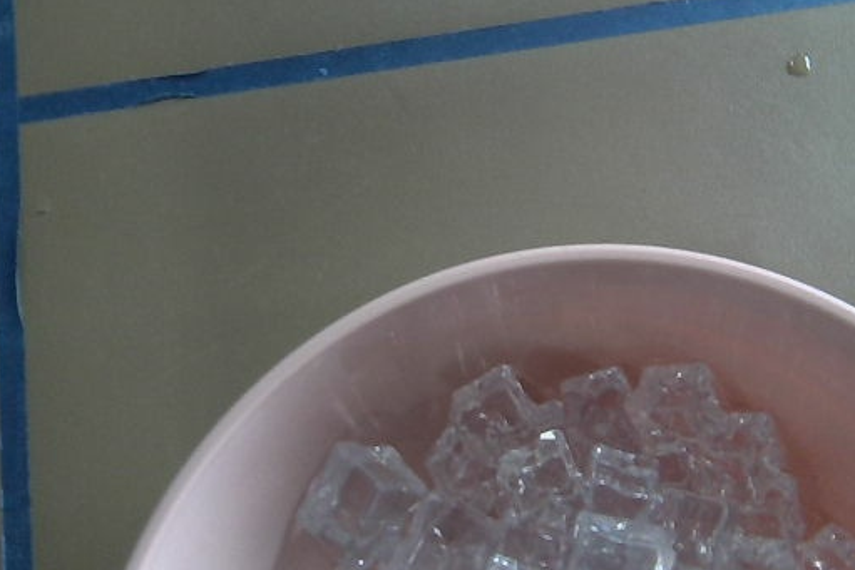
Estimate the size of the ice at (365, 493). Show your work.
Real size ~ 2.9 cm
Opposite edges: (335, 544), (392, 448)
Apparent size = sqrt((392 - 335)**2 + (544 - 448)**2) = 112 px
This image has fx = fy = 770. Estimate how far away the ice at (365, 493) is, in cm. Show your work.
Distance = focal length * real size / apparent size = 770 * 2.9 / 112 = 19.9 cm
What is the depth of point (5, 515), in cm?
25.4
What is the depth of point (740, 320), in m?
0.173
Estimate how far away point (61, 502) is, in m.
0.254
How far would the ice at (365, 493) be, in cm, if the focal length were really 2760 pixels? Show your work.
Distance = focal length * real size / apparent size = 2760 * 2.9 / 112 = 71.5 cm
